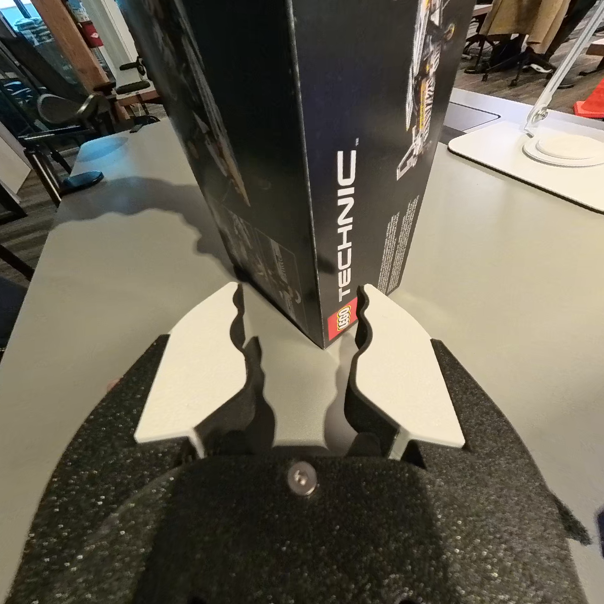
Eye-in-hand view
Tell me the depth offset from the spot at pixel (588, 526) to the spot at pixel (181, 225).
(A) 0.207 metres (B) 0.138 metres
A
How far away from the viewer does the spot at pixel (526, 299) sit?
(A) 0.093 metres (B) 0.197 metres
B
In terms of distance from the camera, does the spot at pixel (77, 386) exceed the spot at pixel (406, 48)?
(A) Yes (B) No
A
Depth estimate for the spot at pixel (117, 75), please.
(A) 1.863 metres (B) 0.873 metres
A
Distance from camera to the spot at pixel (35, 188): does it exceed 1 metre?
(A) No (B) Yes
B
How far from the spot at pixel (77, 386) is the spot at pixel (35, 188)?
(A) 3.808 metres (B) 1.918 metres (C) 0.966 metres
A
Please give distance of the spot at pixel (588, 526) from the spot at pixel (526, 299).
(A) 0.138 metres (B) 0.083 metres
A
